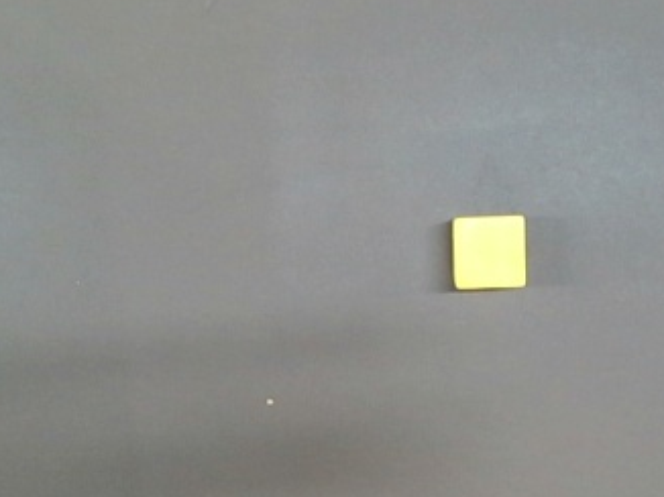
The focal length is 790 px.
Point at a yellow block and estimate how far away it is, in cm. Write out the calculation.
Position in the image: (487, 243)
Edges: (489, 216), (489, 288)
Span in pixels = 288 - 216 = 72 px
Physical span ≈ 5.0 cm
Depth = focal length · physical span / span in pixels = 790 · 5.0 / 72 = 54.9 cm
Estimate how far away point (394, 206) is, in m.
0.588
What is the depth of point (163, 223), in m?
0.593
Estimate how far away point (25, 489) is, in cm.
62.4
